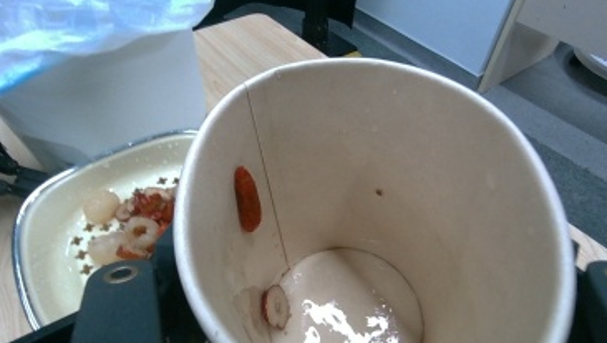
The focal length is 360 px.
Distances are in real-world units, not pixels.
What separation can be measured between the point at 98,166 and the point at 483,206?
253 millimetres

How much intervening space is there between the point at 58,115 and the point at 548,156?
4.800 feet

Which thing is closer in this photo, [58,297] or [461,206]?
[461,206]

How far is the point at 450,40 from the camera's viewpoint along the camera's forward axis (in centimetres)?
153.5

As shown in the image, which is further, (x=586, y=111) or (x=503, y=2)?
(x=586, y=111)

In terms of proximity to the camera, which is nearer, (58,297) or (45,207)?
(58,297)

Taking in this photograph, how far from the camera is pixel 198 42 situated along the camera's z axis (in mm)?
621

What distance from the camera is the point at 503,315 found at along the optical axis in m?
0.07

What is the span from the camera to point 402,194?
0.425 ft

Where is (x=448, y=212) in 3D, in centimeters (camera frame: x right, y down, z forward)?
(4.4, 1.3, 10.8)

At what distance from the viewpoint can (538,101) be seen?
58.94 inches

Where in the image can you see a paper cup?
[377, 219]

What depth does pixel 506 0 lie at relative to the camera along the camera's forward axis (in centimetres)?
128.1

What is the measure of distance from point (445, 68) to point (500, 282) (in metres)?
1.71

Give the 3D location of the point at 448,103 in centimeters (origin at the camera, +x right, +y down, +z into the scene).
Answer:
(3.7, -1.7, 9.0)

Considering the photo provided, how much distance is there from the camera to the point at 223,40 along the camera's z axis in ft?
2.06

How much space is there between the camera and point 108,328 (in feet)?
0.18

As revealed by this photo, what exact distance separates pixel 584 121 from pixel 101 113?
1.71 meters
